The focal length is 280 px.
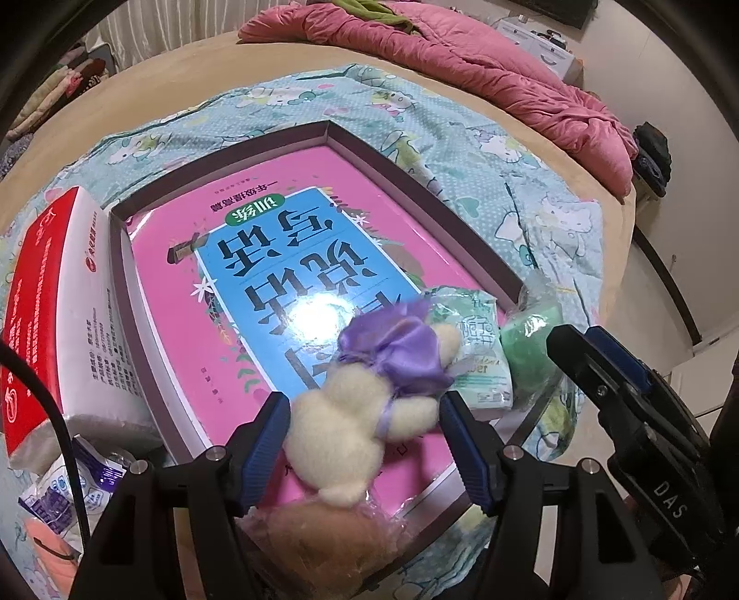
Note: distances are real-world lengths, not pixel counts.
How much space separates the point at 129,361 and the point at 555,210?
16.43 inches

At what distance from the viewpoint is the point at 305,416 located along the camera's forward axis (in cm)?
11.6

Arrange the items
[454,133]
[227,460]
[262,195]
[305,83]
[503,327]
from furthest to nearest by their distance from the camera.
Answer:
[305,83]
[454,133]
[262,195]
[503,327]
[227,460]

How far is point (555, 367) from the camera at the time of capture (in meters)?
0.13

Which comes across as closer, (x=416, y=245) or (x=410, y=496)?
(x=410, y=496)

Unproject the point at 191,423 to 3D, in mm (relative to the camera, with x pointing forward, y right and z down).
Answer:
(128, -96, 55)

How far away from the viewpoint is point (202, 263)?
169mm

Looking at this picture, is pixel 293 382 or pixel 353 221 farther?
pixel 353 221

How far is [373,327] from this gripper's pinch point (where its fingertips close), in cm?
3.3

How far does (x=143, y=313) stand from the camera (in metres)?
0.14

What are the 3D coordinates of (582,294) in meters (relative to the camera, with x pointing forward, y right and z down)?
(0.212, 0.205, -0.027)

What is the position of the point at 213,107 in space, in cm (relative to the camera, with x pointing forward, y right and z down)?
(28.1, -22.7, -31.9)

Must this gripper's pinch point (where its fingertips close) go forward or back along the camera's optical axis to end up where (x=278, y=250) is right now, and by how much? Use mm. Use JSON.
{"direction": "forward", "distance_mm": 52}

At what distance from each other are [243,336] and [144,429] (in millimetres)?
80

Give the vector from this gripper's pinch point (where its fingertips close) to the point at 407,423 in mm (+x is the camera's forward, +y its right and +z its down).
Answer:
(-16, 17, 8)

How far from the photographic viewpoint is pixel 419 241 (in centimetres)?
20.9

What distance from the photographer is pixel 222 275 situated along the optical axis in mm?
168

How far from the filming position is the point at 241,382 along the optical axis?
143 millimetres

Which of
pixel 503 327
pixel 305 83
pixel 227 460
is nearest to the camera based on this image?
pixel 227 460

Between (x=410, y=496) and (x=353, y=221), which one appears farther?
(x=353, y=221)

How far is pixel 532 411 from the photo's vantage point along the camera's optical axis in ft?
0.46

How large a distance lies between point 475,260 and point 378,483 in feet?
0.54

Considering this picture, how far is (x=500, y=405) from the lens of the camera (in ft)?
0.44

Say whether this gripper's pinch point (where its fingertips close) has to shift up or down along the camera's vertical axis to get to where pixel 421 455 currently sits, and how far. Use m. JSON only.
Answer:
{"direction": "down", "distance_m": 0.039}

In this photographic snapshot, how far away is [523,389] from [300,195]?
0.22 metres

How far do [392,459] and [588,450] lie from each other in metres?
0.19

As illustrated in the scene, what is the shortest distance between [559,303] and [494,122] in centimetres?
37.0
